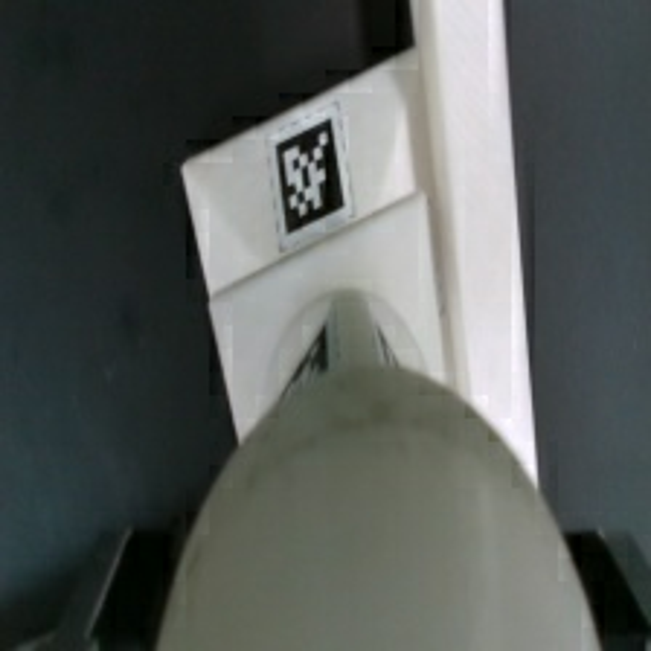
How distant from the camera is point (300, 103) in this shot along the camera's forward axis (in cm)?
16.8

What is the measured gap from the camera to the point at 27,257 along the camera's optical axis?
0.173 metres

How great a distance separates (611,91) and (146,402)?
19.4 centimetres

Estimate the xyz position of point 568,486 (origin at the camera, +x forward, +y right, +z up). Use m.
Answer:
(0.206, 0.106, -0.042)

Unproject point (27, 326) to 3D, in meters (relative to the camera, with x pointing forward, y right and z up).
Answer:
(0.178, -0.117, -0.001)

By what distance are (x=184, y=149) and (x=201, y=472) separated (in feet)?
0.247

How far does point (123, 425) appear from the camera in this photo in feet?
0.615

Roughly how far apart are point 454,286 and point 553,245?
0.180 feet

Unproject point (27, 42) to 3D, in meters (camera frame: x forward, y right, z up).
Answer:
(0.160, -0.105, 0.055)

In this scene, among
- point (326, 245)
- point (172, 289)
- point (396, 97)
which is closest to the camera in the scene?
point (326, 245)

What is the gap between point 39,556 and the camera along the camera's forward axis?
19.6cm

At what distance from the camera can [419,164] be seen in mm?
160

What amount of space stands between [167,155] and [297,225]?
2.13 inches

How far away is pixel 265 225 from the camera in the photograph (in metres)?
0.156

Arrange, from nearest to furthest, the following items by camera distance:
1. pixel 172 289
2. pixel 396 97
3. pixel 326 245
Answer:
pixel 326 245 → pixel 396 97 → pixel 172 289

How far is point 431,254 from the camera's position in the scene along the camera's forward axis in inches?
4.61

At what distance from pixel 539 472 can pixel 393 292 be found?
0.399ft

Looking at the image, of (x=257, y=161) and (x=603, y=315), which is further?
(x=603, y=315)

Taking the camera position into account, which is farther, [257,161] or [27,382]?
[27,382]

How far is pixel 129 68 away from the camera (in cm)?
16.3

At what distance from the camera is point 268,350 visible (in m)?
0.119

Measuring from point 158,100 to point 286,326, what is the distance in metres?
0.083

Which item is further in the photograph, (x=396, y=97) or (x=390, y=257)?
(x=396, y=97)
